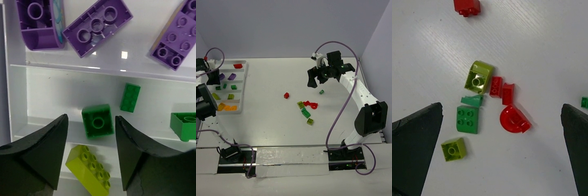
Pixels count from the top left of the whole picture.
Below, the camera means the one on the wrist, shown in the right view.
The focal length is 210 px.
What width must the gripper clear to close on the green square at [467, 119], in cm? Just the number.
3.6

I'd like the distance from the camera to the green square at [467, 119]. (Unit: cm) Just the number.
34.0

